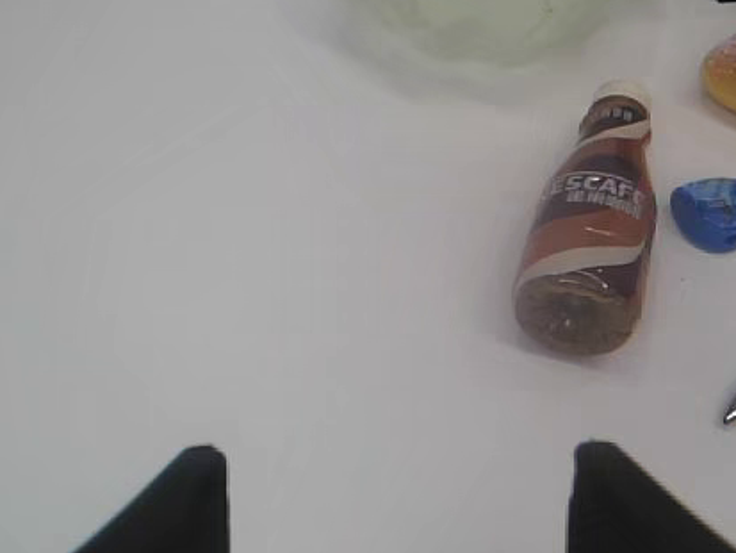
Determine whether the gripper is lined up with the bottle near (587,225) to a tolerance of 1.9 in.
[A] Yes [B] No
B
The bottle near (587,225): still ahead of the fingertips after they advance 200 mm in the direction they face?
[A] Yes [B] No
A
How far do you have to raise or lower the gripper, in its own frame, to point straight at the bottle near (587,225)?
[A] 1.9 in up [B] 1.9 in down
B
